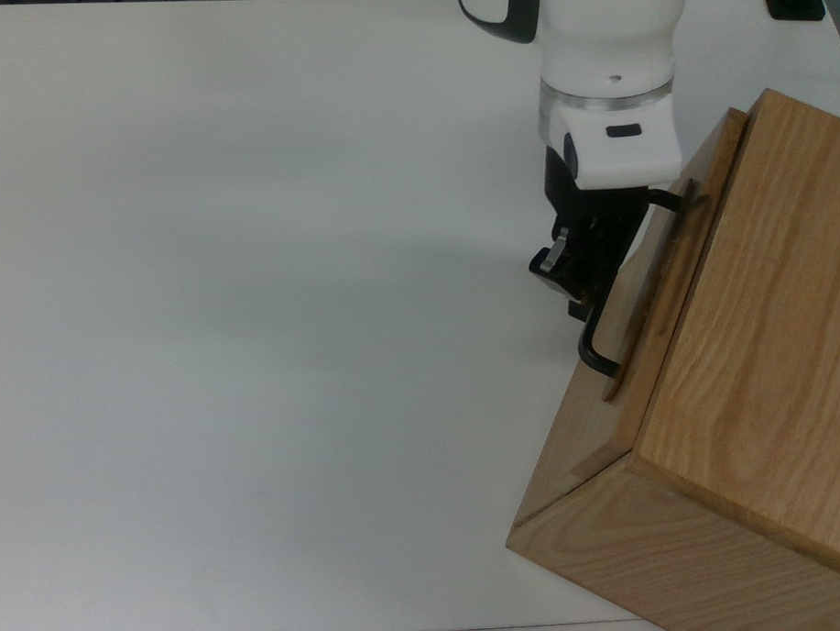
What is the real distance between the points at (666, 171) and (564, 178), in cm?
8.9
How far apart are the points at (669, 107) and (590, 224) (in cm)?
11.3
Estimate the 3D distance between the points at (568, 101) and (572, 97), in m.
0.004
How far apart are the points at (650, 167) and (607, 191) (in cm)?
7.0
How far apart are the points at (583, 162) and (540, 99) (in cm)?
8.0
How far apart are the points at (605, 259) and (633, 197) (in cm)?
6.8
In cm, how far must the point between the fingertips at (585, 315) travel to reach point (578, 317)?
1.5
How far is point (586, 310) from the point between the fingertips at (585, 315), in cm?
2.0
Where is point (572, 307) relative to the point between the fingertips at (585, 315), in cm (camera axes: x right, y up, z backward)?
-1.6, 0.7, 1.3
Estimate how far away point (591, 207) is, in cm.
60.2
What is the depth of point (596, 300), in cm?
68.8
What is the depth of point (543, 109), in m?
0.58
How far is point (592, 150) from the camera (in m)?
0.53
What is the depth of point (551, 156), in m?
0.60
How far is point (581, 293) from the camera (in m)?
0.66
